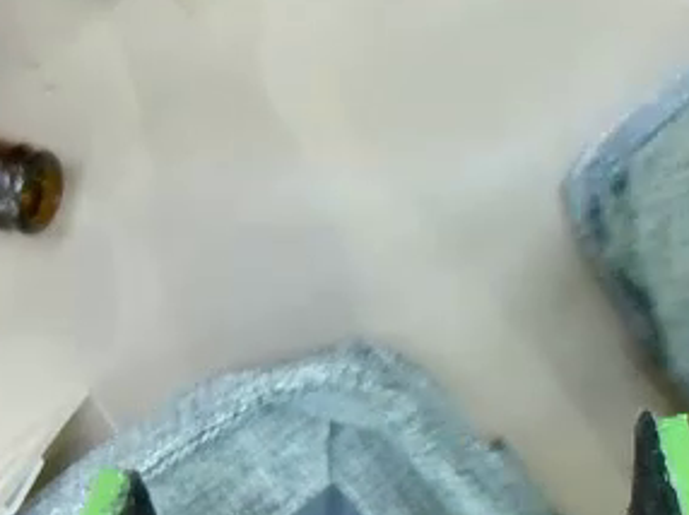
Question: Depth estimate for the spot at column 201, row 330, please. (Unit: inches)
Answer: 10.5 in

Question: In the actual world, the spot at column 379, row 237 is how far from the Bottle basket seen at column 374, row 415? (Unit: inches)
Answer: 3.4 in

Question: Say whether the Bottle basket seen at column 374, row 415 is located less than 10 in from the camera that shot this. (yes/no)
Answer: yes

Question: From the camera, how far is the spot at column 338, row 10? (Unit: inches)
Answer: 10.5 in

Question: In this picture, how far from the camera is the spot at column 593, row 297? (Unit: inches)
Answer: 9.8 in

